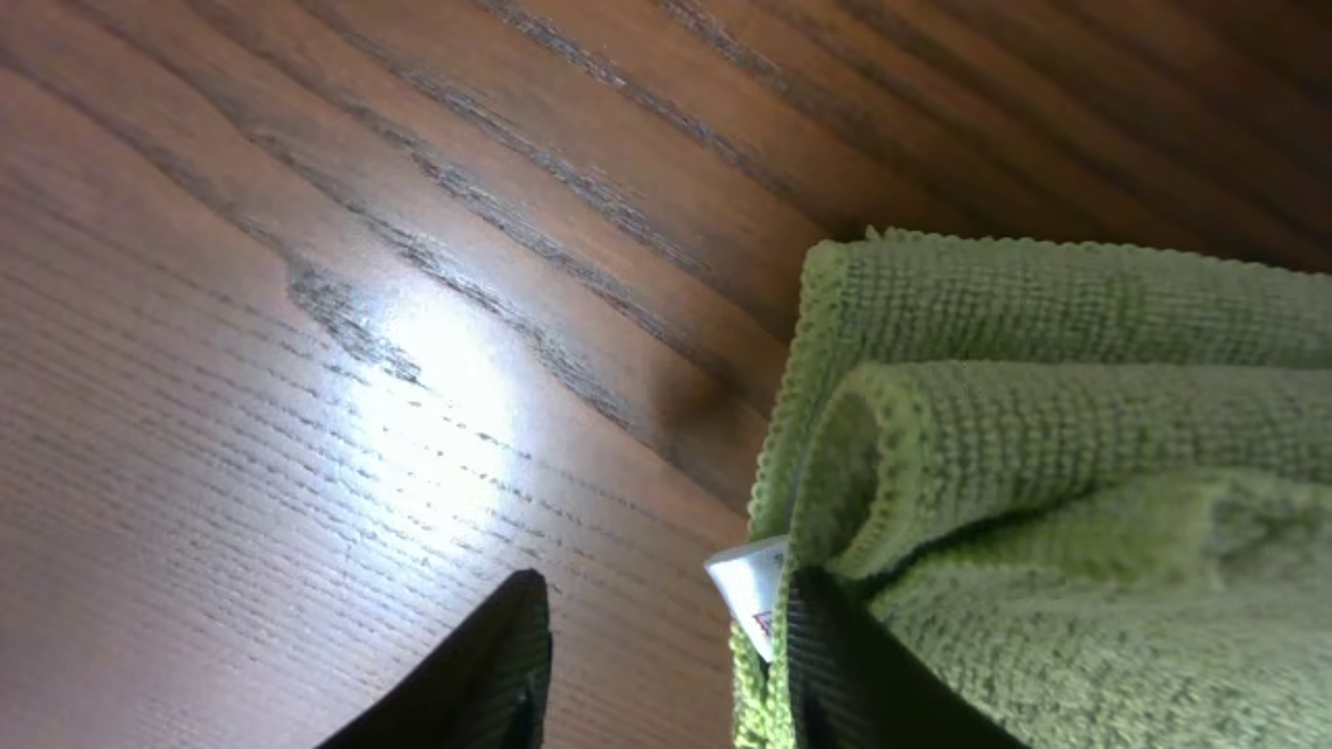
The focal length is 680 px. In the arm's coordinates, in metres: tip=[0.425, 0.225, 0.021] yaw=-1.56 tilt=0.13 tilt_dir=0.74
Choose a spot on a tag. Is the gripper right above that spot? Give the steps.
Tag: pixel (746, 564)
Going straight down, the gripper lands at: (672, 517)
Error right in the picture ≈ 0.012 m
Error up in the picture ≈ 0.005 m (measured parallel to the ground, though from here the point appears below the landing spot)
Picture right, in the arm's axes = (cos(yaw), sin(yaw)) = (cos(-1.56), sin(-1.56)) = (0.011, -1.000)
Picture up, in the arm's axes = (-sin(yaw), cos(yaw)) = (1.000, 0.011)
Move = error right · picture right + error up · picture up = 0.012 · (0.011, -1.000) + 0.005 · (1.000, 0.011) = (0.005, -0.012) m
New position = tip + move = (0.425, 0.225) + (0.005, -0.012) = (0.430, 0.213) m
Length of the move = √(0.005² + (-0.012)²) = 0.013 m
Lined up (within 0.02 m)? 0.013 < 0.02, so yes
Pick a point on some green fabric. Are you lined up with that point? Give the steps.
Green fabric: pixel (1066, 394)
Going straight down, the gripper lands at: (672, 517)
Error right in the picture ≈ 0.050 m
Error up in the picture ≈ 0.034 m
Picture right, in the arm's axes = (cos(yaw), sin(yaw)) = (cos(-1.56), sin(-1.56)) = (0.011, -1.000)
Picture up, in the arm's axes = (-sin(yaw), cos(yaw)) = (1.000, 0.011)
Move = error right · picture right + error up · picture up = 0.050 · (0.011, -1.000) + 0.034 · (1.000, 0.011) = (0.035, -0.050) m
New position = tip + move = (0.425, 0.225) + (0.035, -0.050) = (0.460, 0.175) m
Length of the move = √(0.035² + (-0.050)²) = 0.061 m
Lined up (within 0.02 m)? 0.061 ≥ 0.02, so no
